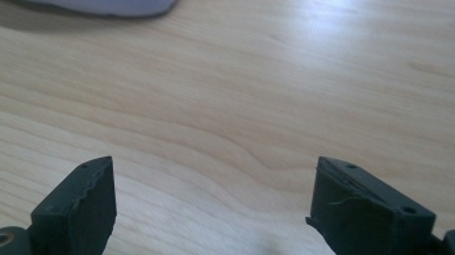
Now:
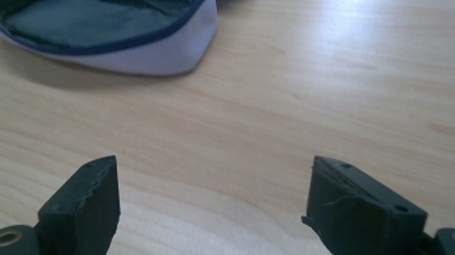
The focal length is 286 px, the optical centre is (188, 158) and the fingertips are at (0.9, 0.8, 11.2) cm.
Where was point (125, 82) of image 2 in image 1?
[94, 24]
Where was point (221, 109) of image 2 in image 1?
[196, 49]
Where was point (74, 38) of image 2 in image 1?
out of view
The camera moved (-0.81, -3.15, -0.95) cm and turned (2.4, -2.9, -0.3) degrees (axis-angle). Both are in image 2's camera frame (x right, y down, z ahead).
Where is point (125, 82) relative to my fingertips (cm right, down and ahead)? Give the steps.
In image 1: (94, 24)
Lens distortion: small
With the camera's turn undone = (94, 24) rotated by (-2.4, 2.9, 0.3) degrees = (112, 40)
Parallax in y = 40 - 82 = -42 px
Pixels from centre = 40 - 158 = -118 px
Depth = (focal length * move down - pixels from centre * move ahead) / parallax = (286 * (-3.15) - (-118) * (-0.95)) / (-42) = (-900.9 - 112.1) / (-42) = -1013 / (-42) = 24.1 cm
Right of the camera = (x - centre x) * depth / focal length = (125 - 188) * 24.1 / 286 = -5.3 cm
Down from the camera = (y - centre y) * depth / focal length = (82 - 158) * 24.1 / 286 = -6.4 cm
Offset = (right, down, depth) - fingertips = (-5.3, -6.4, 24.1) - (0.9, 0.8, 11.2) = (-6.2, -7.2, 12.9) cm
Would the fingertips close on that exact spot? no
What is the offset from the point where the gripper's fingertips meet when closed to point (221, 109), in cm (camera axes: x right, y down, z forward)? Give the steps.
In image 1: (196, 49)
Lens distortion: small
With the camera's turn undone = (196, 49) rotated by (-2.4, 2.9, 0.3) degrees = (211, 62)
Parallax in y = 62 - 109 = -47 px
Pixels from centre = 62 - 158 = -96 px
Depth = (focal length * move down - pixels from centre * move ahead) / parallax = (286 * (-3.15) - (-96) * (-0.95)) / (-47) = (-900.9 - 91.2) / (-47) = -992.1 / (-47) = 21.1 cm
Right of the camera = (x - centre x) * depth / focal length = (221 - 188) * 21.1 / 286 = 2.4 cm
Down from the camera = (y - centre y) * depth / focal length = (109 - 158) * 21.1 / 286 = -3.6 cm
Offset = (right, down, depth) - fingertips = (2.4, -3.6, 21.1) - (0.9, 0.8, 11.2) = (1.5, -4.4, 9.9) cm
Would the fingertips close on that exact spot? no
